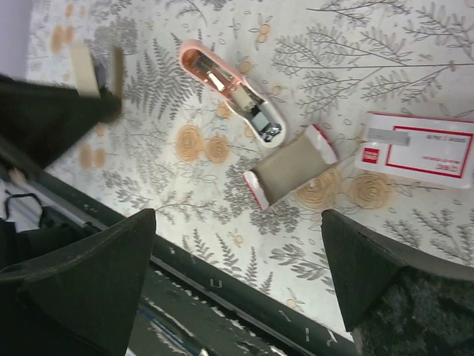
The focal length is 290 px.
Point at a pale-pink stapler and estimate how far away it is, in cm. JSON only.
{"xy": [231, 90], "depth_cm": 25.2}
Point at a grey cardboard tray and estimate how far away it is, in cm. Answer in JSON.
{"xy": [289, 174], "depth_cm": 24.5}
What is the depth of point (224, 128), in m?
0.285
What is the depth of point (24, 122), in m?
0.216
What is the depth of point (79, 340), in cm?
8.0
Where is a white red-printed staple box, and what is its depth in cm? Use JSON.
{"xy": [418, 152], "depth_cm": 18.1}
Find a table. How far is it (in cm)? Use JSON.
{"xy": [385, 60], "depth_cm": 20.4}
